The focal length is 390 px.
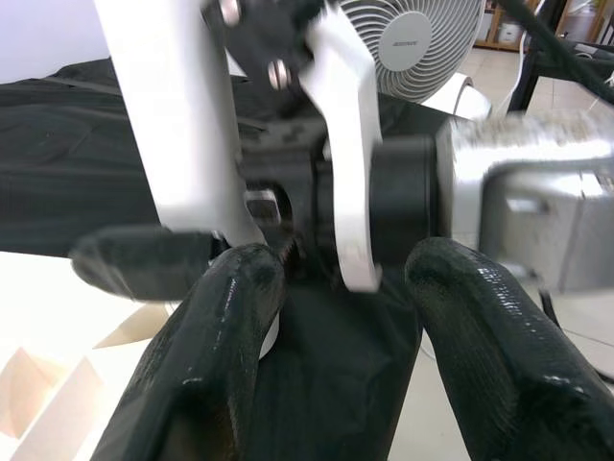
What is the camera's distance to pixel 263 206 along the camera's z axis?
14.8 centimetres

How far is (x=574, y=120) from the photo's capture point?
0.386 ft

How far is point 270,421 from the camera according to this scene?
195 mm

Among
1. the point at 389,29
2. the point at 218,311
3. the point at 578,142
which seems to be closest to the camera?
the point at 218,311

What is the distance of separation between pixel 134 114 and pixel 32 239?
0.205 m

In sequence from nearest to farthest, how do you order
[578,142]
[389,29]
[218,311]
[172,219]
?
[218,311], [578,142], [172,219], [389,29]

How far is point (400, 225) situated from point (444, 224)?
1.4 cm

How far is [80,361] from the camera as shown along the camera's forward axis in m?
0.168

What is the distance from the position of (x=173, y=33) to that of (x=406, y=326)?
0.680ft

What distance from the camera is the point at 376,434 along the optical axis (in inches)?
7.87

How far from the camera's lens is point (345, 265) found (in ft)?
0.431

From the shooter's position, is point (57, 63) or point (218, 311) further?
point (57, 63)

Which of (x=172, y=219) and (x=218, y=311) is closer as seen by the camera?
(x=218, y=311)

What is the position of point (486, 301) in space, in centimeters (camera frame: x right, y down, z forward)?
(3.0, 1.3, 6.8)

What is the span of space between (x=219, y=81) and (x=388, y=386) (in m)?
0.182

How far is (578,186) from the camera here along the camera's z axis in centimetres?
10.4

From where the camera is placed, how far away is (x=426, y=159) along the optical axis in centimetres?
12.7

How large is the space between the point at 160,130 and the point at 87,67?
0.611 meters

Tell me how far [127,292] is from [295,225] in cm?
7.5

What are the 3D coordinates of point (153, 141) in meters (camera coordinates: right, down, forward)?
(-0.065, -0.034, 0.156)

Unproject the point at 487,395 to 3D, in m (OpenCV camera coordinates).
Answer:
(0.029, 0.028, 0.064)

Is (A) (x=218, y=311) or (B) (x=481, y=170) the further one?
(B) (x=481, y=170)

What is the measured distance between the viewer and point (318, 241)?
0.452ft
